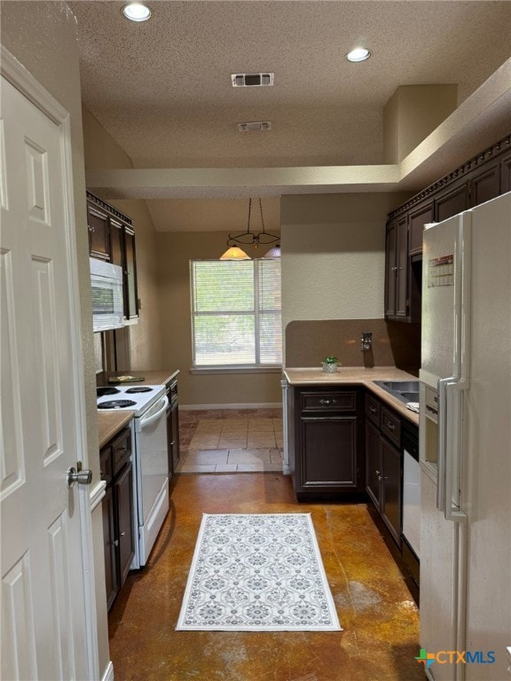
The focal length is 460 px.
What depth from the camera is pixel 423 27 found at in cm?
248

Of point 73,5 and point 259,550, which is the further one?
point 259,550

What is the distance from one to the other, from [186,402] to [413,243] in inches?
173

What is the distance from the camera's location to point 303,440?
350 cm

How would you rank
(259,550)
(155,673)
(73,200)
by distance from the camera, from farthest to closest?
(259,550)
(155,673)
(73,200)

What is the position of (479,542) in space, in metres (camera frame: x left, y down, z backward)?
(-0.66, 0.60, -1.34)

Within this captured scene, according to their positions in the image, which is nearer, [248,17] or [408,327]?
[248,17]

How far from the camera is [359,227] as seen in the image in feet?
13.2

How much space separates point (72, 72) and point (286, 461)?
3431mm

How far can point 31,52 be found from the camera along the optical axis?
4.20 ft

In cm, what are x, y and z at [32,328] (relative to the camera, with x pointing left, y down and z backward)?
(63, -3, -128)

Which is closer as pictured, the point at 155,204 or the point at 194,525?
the point at 194,525

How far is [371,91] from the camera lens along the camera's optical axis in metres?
3.30

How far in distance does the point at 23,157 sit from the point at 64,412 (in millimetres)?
779

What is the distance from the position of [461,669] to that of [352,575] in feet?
3.96

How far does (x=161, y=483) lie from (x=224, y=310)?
12.7 ft

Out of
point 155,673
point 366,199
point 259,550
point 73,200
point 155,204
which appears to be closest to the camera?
point 73,200

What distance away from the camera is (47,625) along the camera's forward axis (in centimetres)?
133

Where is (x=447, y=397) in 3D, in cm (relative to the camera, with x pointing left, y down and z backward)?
(-59, 18, -140)

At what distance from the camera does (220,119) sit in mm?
3725

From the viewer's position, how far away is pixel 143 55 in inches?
107

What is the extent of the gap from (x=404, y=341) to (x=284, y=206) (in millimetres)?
1636

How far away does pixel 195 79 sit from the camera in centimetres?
303
